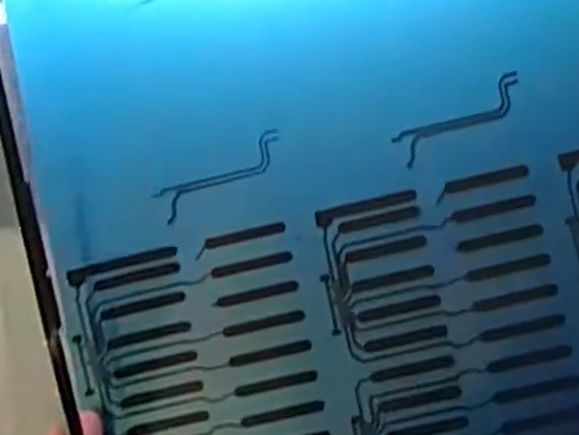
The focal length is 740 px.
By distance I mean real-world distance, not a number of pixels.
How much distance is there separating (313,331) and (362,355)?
0.116ft

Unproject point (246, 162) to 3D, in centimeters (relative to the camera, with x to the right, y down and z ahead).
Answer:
(-2.6, -3.7, 50.6)

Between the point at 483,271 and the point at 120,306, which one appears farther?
the point at 120,306

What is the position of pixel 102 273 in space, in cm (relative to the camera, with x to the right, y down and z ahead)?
(-11.7, 3.4, 53.0)

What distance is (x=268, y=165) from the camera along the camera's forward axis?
0.503 meters

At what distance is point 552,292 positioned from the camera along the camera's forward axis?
1.488ft

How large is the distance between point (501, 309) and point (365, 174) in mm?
122

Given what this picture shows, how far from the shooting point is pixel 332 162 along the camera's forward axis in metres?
0.490

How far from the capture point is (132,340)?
0.532 metres

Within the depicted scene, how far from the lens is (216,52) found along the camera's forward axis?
0.506m

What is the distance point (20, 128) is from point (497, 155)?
306mm

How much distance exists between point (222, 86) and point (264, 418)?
0.218 meters

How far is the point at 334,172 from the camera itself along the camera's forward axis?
0.490 m

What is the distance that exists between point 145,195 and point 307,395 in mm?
168

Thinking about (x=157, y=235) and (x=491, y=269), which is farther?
(x=157, y=235)

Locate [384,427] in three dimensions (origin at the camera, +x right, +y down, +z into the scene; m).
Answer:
(0.062, 0.132, 0.490)

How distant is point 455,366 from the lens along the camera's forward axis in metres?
0.474

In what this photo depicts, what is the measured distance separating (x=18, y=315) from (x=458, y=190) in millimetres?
313

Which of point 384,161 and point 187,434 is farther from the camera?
point 187,434

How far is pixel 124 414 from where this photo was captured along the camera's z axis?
534 millimetres

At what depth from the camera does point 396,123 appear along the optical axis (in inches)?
18.79
